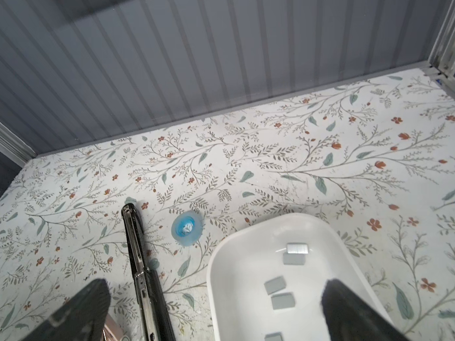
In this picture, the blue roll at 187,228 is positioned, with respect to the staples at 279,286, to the left.
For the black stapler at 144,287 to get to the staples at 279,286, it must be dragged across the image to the right.
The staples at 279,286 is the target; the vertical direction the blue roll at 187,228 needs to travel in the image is down.
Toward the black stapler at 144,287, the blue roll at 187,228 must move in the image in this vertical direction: down.
